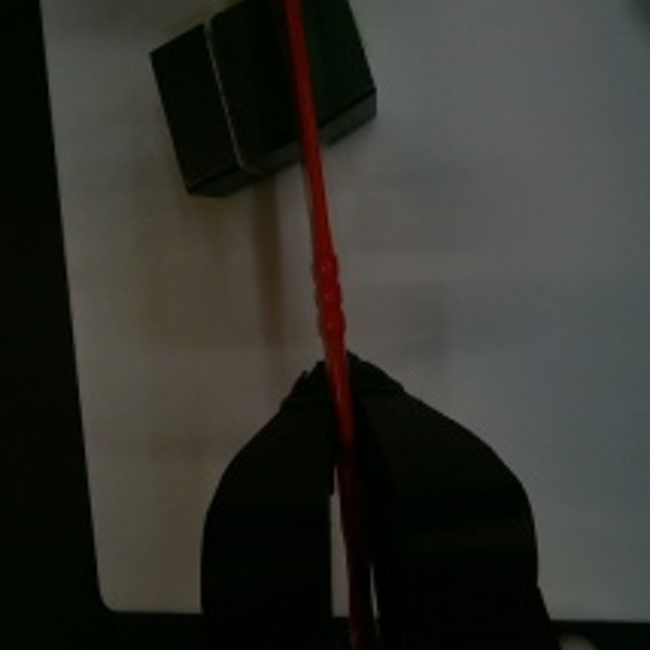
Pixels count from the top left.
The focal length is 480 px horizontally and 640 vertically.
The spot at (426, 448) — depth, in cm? 9 cm
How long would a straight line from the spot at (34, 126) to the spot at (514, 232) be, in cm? 21 cm
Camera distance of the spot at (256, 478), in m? 0.08 m
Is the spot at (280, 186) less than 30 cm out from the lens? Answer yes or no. Yes
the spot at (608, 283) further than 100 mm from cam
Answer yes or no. Yes
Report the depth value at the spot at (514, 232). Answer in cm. 19 cm
